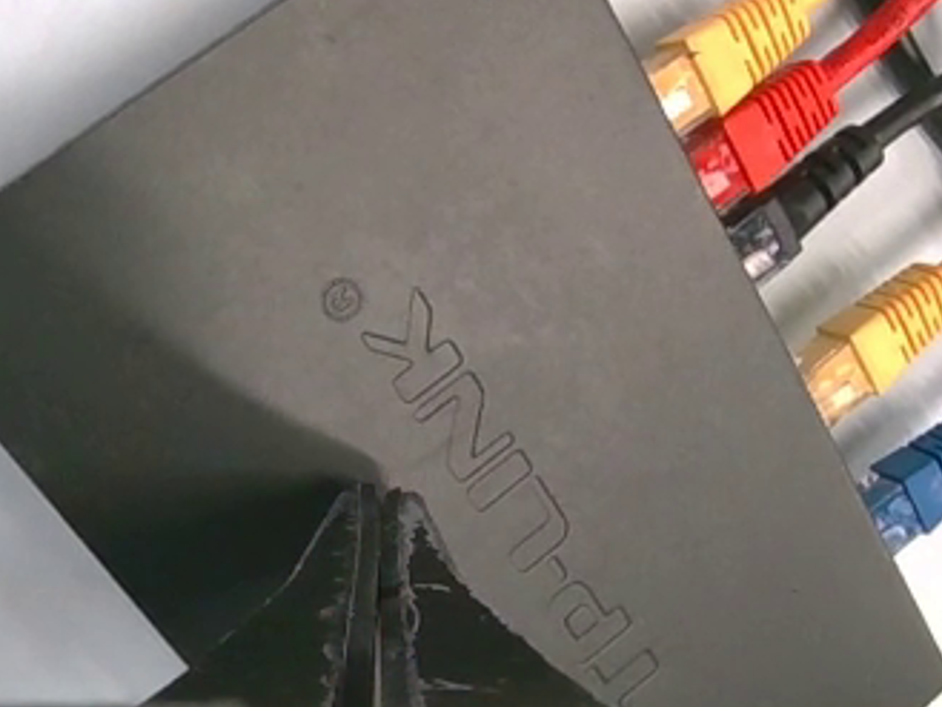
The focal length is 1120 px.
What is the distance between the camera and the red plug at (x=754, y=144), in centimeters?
16.6
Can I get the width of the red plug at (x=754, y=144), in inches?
0.5
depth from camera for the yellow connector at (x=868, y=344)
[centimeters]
17.9
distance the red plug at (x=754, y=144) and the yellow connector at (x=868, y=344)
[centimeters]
3.9
